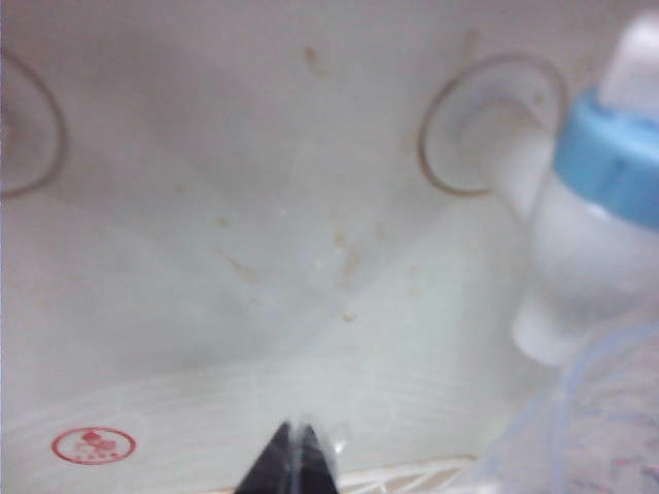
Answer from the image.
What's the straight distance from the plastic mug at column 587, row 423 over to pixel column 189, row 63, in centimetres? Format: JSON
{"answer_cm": 12.0}
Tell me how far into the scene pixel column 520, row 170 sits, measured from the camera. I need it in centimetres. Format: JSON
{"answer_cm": 8.3}
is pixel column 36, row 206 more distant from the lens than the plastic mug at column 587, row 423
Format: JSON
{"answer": false}
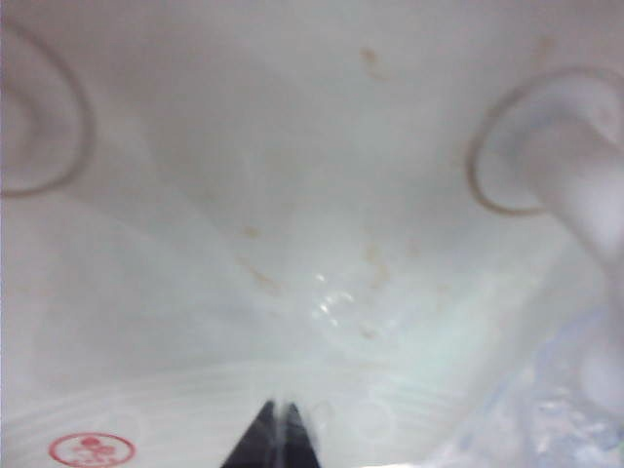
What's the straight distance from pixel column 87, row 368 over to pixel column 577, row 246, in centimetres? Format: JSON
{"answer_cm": 12.5}
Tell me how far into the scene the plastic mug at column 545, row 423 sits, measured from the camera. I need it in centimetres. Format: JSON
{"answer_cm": 16.7}
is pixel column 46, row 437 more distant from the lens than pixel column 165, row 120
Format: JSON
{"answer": true}
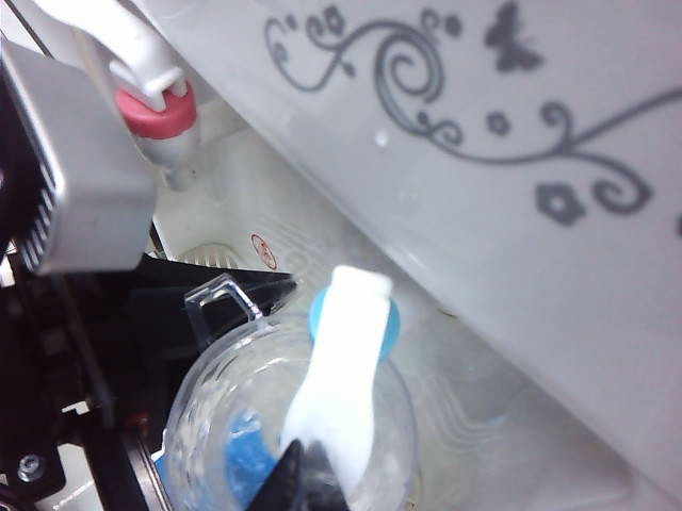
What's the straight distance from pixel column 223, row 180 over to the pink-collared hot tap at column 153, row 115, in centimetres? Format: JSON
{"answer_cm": 13.3}
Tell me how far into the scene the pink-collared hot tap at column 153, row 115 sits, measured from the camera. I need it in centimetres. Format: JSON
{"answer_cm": 16.0}
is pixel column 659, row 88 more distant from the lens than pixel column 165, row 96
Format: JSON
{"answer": false}
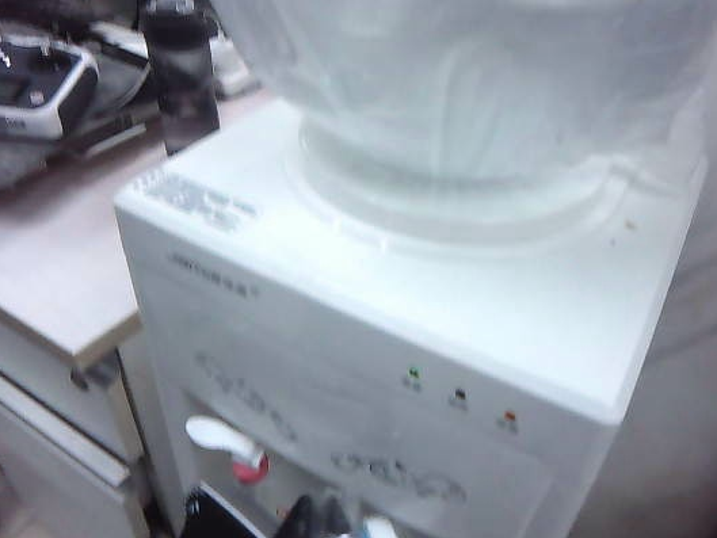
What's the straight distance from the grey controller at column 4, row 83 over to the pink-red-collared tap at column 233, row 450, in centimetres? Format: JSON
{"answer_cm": 51.8}
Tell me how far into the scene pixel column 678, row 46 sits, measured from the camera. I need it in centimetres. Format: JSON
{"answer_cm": 25.6}
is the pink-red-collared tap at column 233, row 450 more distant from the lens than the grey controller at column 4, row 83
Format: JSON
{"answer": false}
